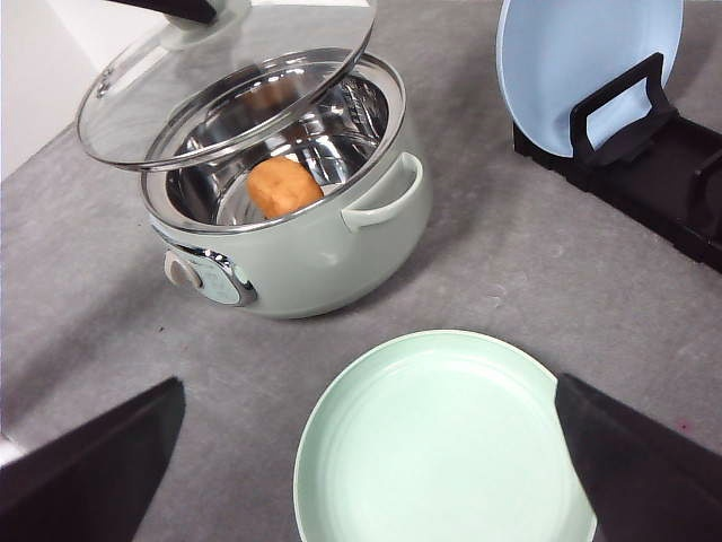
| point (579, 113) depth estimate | 44.6 cm. |
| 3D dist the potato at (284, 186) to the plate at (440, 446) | 24.9 cm. |
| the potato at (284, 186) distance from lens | 44.8 cm. |
